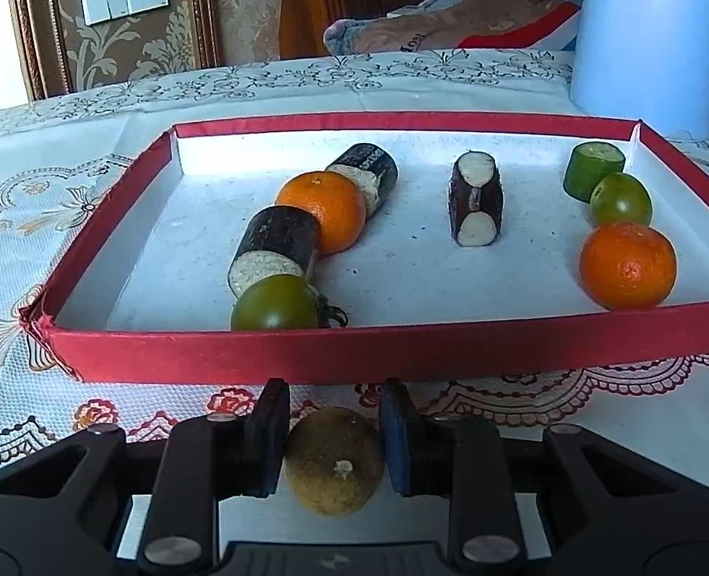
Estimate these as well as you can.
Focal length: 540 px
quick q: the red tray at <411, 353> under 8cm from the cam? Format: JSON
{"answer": false}

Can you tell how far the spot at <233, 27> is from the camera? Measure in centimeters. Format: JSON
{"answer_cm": 107.9}

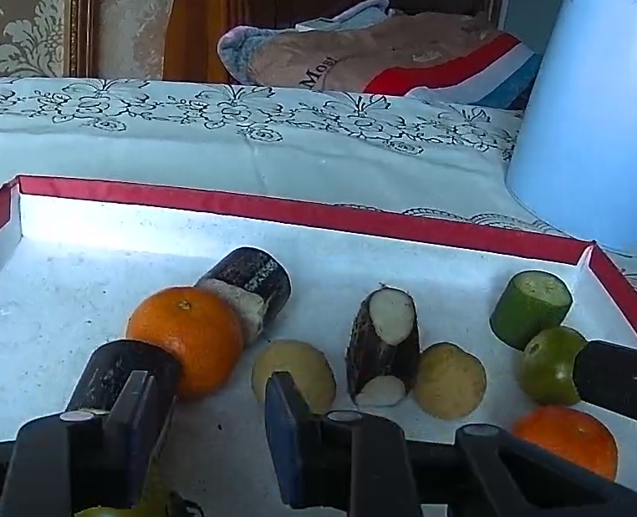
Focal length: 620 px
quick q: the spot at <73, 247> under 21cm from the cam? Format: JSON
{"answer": false}

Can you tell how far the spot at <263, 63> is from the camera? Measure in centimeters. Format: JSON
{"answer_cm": 108.0}

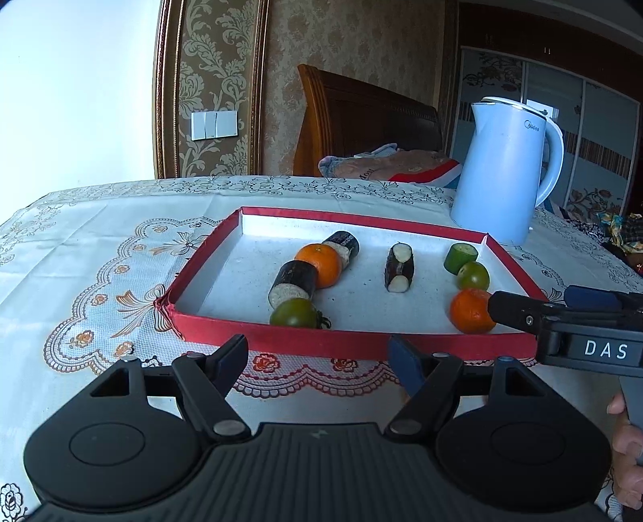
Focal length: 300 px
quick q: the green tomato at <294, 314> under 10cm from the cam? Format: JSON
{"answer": false}

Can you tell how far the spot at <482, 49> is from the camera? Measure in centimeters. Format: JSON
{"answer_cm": 244.5}

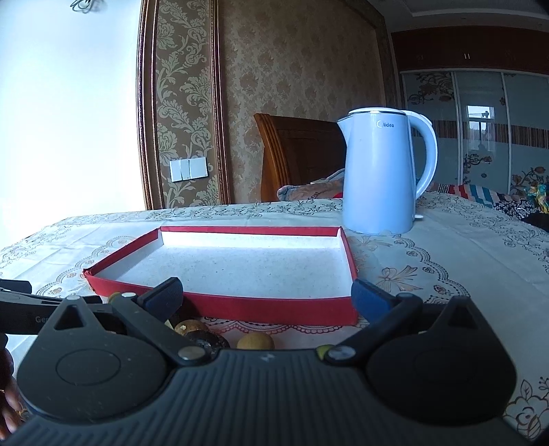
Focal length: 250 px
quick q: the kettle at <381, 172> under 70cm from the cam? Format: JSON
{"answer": true}

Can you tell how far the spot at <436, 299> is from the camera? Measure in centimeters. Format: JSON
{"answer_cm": 22.2}

